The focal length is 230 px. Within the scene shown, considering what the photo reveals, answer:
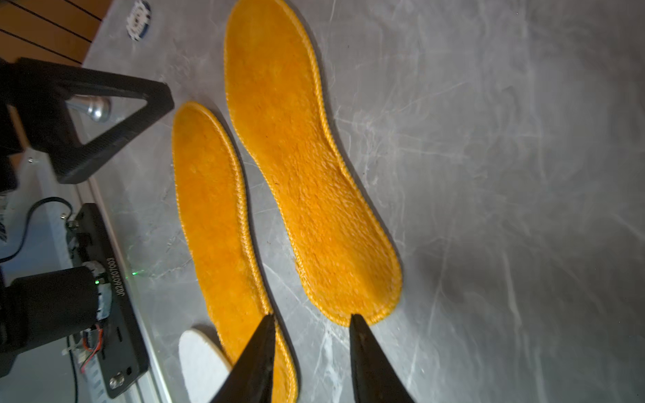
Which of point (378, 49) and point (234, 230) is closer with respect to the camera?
point (378, 49)

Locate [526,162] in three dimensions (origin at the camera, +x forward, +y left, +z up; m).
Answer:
(0.114, -0.096, 0.017)

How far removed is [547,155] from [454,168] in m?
0.04

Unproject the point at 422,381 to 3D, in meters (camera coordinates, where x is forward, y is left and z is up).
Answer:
(0.131, -0.054, -0.091)

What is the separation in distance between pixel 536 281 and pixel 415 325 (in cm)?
5.9

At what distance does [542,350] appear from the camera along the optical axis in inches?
4.39

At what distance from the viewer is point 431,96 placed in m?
0.13

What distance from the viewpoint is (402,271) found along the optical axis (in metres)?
0.14

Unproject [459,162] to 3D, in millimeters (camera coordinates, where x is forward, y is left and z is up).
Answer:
(125, -72, 19)

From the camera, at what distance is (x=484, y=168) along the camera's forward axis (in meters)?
0.12

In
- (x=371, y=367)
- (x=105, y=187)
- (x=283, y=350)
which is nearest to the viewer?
(x=371, y=367)

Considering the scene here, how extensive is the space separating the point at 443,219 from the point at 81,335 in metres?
0.37

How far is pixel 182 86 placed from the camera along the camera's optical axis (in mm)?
213

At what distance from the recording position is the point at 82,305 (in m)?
0.22

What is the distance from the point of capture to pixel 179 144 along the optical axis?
0.20 m

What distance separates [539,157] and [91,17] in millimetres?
493

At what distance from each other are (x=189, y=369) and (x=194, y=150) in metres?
0.17

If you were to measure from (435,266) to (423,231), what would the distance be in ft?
0.06

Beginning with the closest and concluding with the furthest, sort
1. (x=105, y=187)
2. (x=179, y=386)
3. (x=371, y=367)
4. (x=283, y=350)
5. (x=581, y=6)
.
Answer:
(x=371, y=367), (x=581, y=6), (x=283, y=350), (x=179, y=386), (x=105, y=187)

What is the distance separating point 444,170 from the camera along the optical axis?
0.418ft

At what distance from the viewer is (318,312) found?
15.6 cm

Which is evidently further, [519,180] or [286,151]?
[286,151]

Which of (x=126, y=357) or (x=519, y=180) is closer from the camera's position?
(x=519, y=180)
